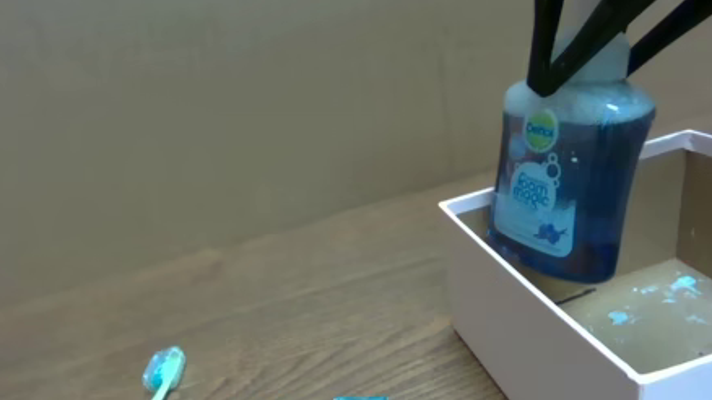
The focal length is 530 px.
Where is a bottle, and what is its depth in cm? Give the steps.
Pixel: (574, 130)
Opposite edges: (502, 133), (635, 167)
Size in the image = √((635 - 502)² + (167 - 133)²) = 137 px
True size ≈ 6.8 cm
Depth = focal length · true size / size in the image = 530 · 6.8 / 137 = 26.3 cm
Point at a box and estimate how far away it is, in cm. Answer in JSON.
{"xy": [599, 369], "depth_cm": 20.8}
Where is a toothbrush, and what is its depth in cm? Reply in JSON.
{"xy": [161, 374], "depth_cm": 40.9}
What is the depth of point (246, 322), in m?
0.466
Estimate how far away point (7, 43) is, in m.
0.482
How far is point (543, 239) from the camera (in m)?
0.286
